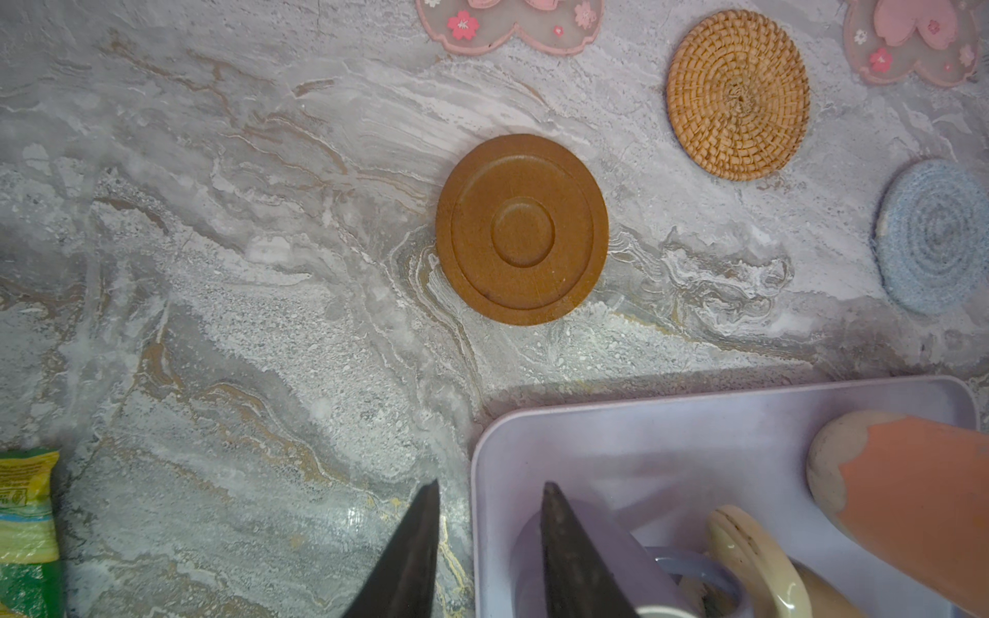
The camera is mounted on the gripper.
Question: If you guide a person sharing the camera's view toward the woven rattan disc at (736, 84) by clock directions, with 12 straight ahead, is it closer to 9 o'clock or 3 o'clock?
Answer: 3 o'clock

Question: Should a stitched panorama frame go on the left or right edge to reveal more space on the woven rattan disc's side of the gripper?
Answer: Right

